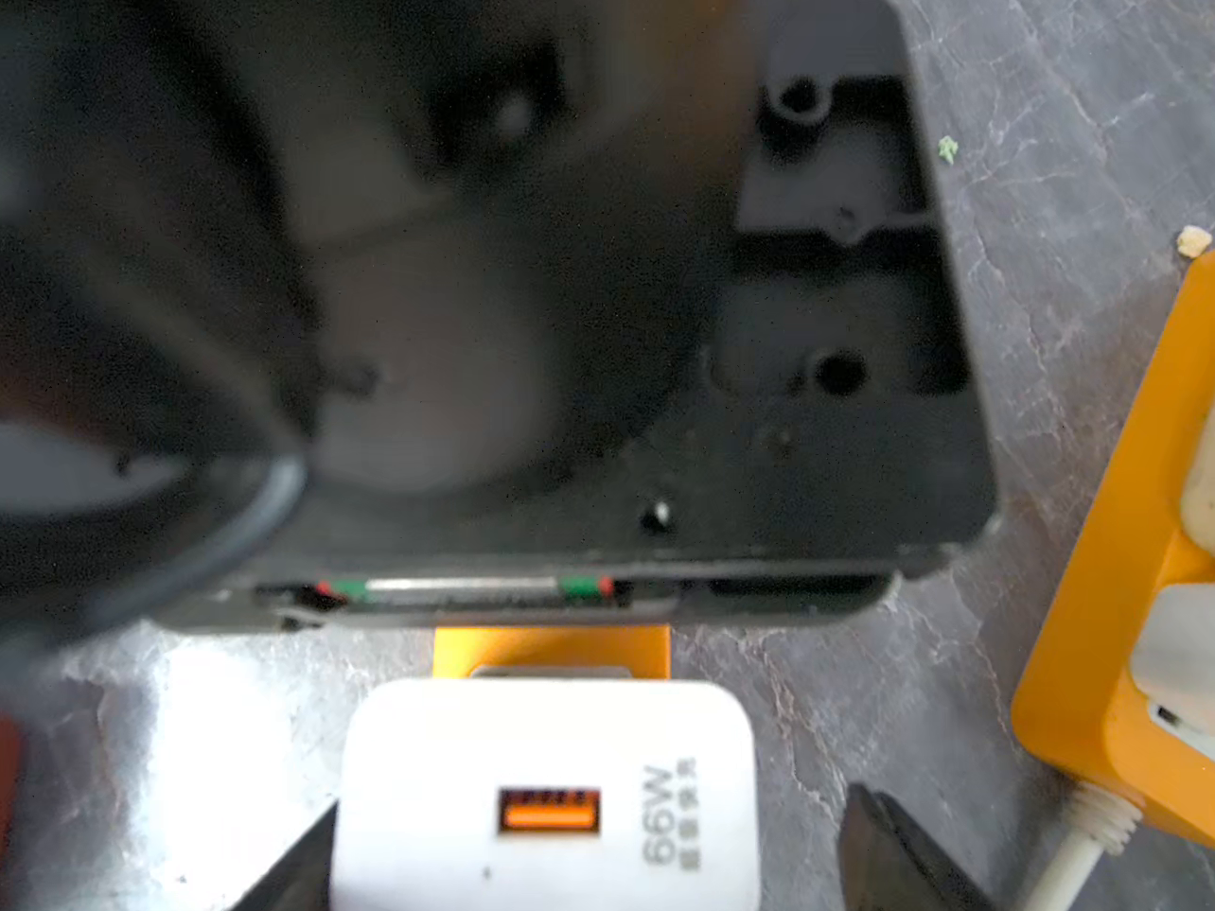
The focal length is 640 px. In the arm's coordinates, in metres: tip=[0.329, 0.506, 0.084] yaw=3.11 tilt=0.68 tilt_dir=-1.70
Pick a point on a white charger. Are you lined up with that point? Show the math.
White charger: at (543, 823)
Going straight down, the gripper lands at: (608, 842)
Gap right in the image ≈ -0.009 m
Gap up in the image ≈ 0.008 m
Image right, in the arm's axes = (cos(yaw), sin(yaw)) = (cos(3.11), sin(3.11)) = (-1.000, 0.032)
Image up, in the arm's axes = (-sin(yaw), cos(yaw)) = (-0.032, -1.000)
Move = gap right × image right + gap up × image up = -0.009 × (-1.000, 0.032) + 0.008 × (-0.032, -1.000) = (0.009, -0.008) m
Goal = tip + move = (0.329, 0.506) + (0.009, -0.008) = (0.338, 0.498) m
Length of the move = √(0.009² + (-0.008)²) = 0.012 m
Lined up (within 0.02 m)? 0.012 < 0.02, so yes
